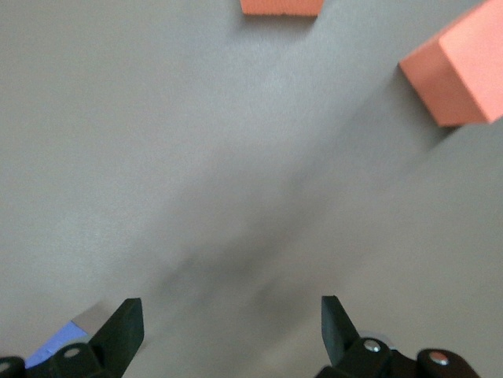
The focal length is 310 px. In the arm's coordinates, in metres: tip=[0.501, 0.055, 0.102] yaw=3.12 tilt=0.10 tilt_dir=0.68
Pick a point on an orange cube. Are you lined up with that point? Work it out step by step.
Orange cube: pixel (454, 71)
Going straight down, the gripper lands at: (248, 235)
Error right in the image: about 0.132 m
Error up in the image: about 0.126 m
Image right, in the arm's axes = (cos(yaw), sin(yaw)) = (cos(3.12), sin(3.12)) = (-1.000, 0.022)
Image up, in the arm's axes = (-sin(yaw), cos(yaw)) = (-0.022, -1.000)
Move = error right * image right + error up * image up = 0.132 * (-1.000, 0.022) + 0.126 * (-0.022, -1.000) = (-0.135, -0.123) m
New position = tip + move = (0.501, 0.055) + (-0.135, -0.123) = (0.366, -0.068) m
Distance to move = sqrt((-0.135)^2 + (-0.123)^2) = 0.183 m
Lined up (within 0.02 m)? 0.183 >= 0.02, so no
